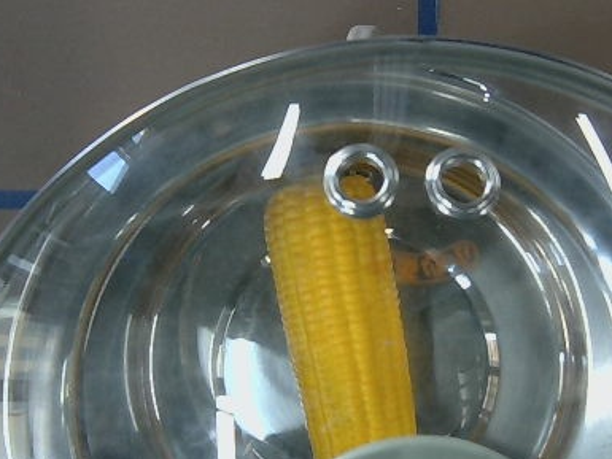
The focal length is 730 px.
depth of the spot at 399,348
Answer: 10.3 inches
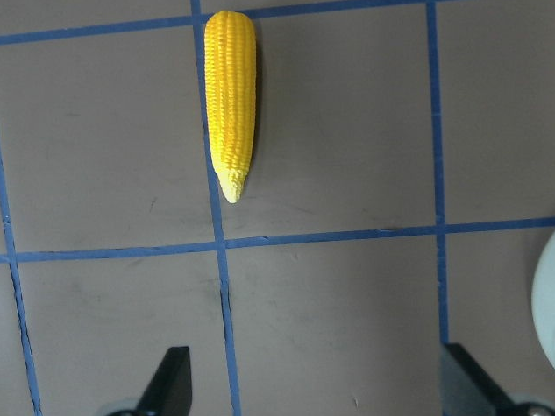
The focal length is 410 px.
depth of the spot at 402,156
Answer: 16.9 inches
